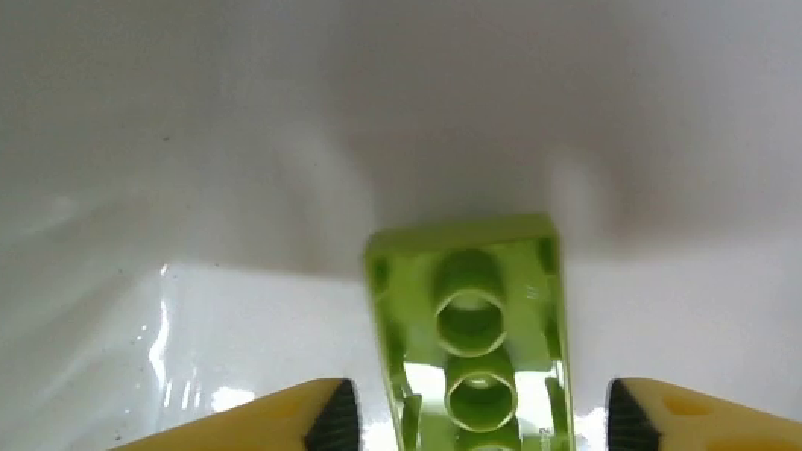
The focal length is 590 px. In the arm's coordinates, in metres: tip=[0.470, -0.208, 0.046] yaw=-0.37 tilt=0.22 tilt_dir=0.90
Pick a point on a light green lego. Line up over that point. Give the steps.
Light green lego: pixel (474, 395)
Spot straight below the gripper: (479, 379)
Gap right in the picture ≈ 0.000 m
Gap up in the picture ≈ -0.005 m
Picture right, in the arm's axes = (cos(yaw), sin(yaw)) = (cos(-0.37), sin(-0.37)) = (0.932, -0.362)
Picture up, in the arm's axes = (-sin(yaw), cos(yaw)) = (0.362, 0.932)
Move = gap right × picture right + gap up × picture up = 0.000 × (0.932, -0.362) + (-0.005) × (0.362, 0.932) = (-0.002, -0.005) m
Goal = tip + move = (0.470, -0.208) + (-0.002, -0.005) = (0.468, -0.213) m
Distance to move = √((-0.002)² + (-0.005)²) = 0.005 m
Lined up before the move (within 0.02 m)? 0.005 < 0.02, so yes
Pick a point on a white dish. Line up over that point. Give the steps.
White dish: pixel (710, 129)
Spot straight below the gripper: (479, 379)
Gap right in the picture ≈ 0.042 m
Gap up in the picture ≈ 0.040 m
Picture right, in the arm's axes = (cos(yaw), sin(yaw)) = (cos(-0.37), sin(-0.37)) = (0.932, -0.362)
Picture up, in the arm's axes = (-sin(yaw), cos(yaw)) = (0.362, 0.932)
Move = gap right × picture right + gap up × picture up = 0.042 × (0.932, -0.362) + 0.040 × (0.362, 0.932) = (0.054, 0.022) m
Goal = tip + move = (0.470, -0.208) + (0.054, 0.022) = (0.524, -0.186) m
Distance to move = √(0.054² + 0.022²) = 0.058 m
Lined up before the move (within 0.02 m)? 0.058 ≥ 0.02, so no
